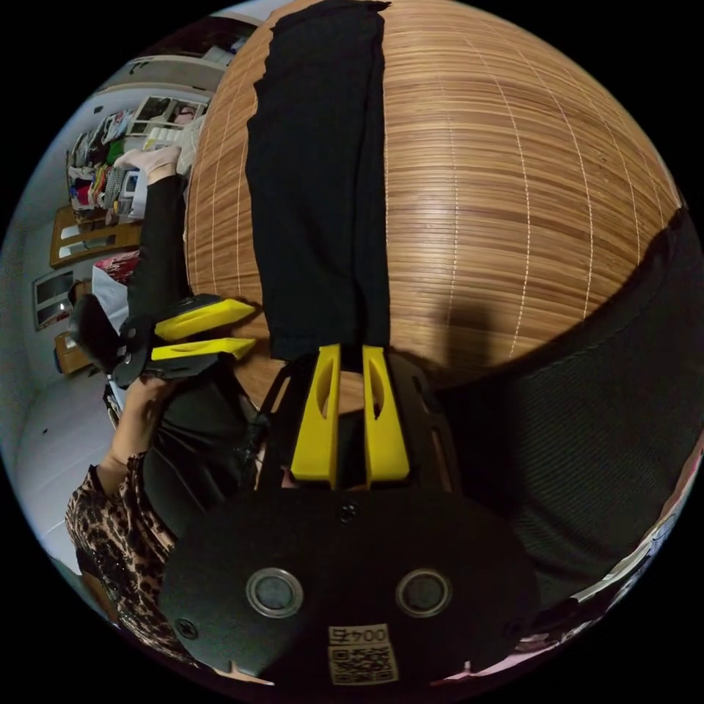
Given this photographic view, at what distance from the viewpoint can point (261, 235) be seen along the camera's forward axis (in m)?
0.195

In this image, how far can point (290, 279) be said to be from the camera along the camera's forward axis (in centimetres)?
20.4

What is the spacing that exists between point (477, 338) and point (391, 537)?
16.0 cm

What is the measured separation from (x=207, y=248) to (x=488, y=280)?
0.391 m

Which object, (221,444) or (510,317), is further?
(221,444)

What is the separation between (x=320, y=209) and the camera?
16.3 cm

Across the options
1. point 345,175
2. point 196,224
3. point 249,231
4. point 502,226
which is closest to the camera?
point 502,226

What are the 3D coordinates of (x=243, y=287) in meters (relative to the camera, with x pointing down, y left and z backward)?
(-0.096, 0.151, -0.247)

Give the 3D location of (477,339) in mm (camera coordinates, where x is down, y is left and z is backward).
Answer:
(-15, -104, -153)

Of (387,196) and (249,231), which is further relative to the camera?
(249,231)

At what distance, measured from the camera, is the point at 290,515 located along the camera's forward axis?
43 millimetres

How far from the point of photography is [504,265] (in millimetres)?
123

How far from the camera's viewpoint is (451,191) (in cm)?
11.9

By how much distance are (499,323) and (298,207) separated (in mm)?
212

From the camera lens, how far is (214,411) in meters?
0.301

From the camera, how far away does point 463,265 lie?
0.453 ft

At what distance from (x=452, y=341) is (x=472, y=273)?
0.059 meters

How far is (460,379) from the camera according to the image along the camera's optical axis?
0.172 metres

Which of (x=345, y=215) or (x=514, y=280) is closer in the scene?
(x=514, y=280)

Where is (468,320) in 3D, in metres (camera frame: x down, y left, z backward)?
(-0.030, -0.094, -0.152)

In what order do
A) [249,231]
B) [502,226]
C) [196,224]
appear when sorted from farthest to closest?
[196,224] → [249,231] → [502,226]

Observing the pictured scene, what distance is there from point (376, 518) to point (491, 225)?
0.188 metres
